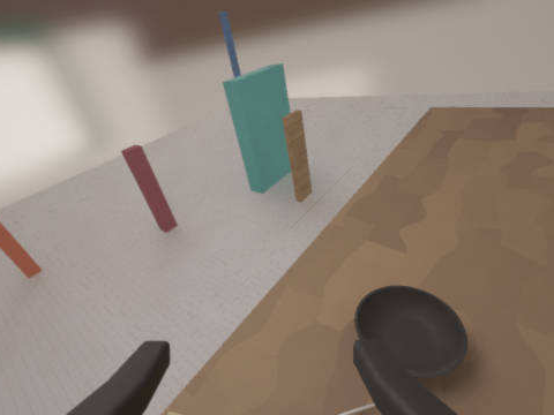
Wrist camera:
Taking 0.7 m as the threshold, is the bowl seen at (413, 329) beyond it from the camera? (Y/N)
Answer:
N
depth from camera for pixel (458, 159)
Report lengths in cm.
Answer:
Around 60.5 cm.
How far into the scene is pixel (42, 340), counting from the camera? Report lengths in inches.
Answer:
60.5 in or so.
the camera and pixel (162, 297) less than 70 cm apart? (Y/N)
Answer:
N
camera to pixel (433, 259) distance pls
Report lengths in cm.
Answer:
About 39.3 cm from the camera.
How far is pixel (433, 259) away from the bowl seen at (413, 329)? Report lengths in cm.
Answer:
Looks like 12.0 cm.
